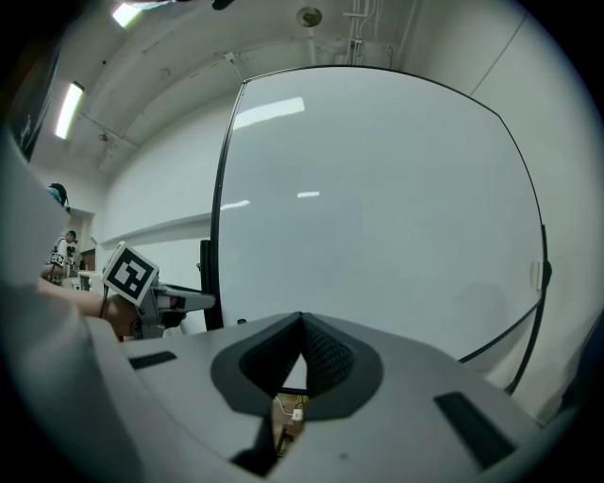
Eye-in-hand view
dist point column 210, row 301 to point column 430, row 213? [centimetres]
Roughly 44.4 cm.

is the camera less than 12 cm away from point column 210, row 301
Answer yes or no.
No.

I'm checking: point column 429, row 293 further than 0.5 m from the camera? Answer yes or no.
No.

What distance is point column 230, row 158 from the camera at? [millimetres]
Roughly 317 mm.

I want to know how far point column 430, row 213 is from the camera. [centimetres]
Roughly 21.0 cm.

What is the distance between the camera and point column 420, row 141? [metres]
Roughly 0.217 m.

